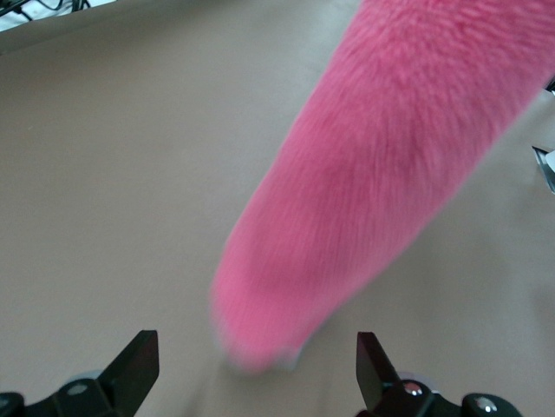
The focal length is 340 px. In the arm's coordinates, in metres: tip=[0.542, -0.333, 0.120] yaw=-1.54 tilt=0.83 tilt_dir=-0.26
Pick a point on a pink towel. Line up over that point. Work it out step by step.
Pink towel: at (374, 164)
Going straight down, the gripper lands at: (219, 394)
Offset right in the image: about 0.033 m
Offset up in the image: about 0.057 m
Image right, in the arm's axes = (cos(yaw), sin(yaw)) = (cos(-1.54), sin(-1.54)) = (0.031, -1.000)
Image up, in the arm's axes = (-sin(yaw), cos(yaw)) = (1.000, 0.031)
Move = offset right * image right + offset up * image up = 0.033 * (0.031, -1.000) + 0.057 * (1.000, 0.031) = (0.058, -0.031) m
Target = tip + move = (0.542, -0.333) + (0.058, -0.031) = (0.600, -0.364) m
Distance to move = sqrt(0.058^2 + (-0.031)^2) = 0.066 m
Already lined up (within 0.02 m)? 0.066 >= 0.02, so no
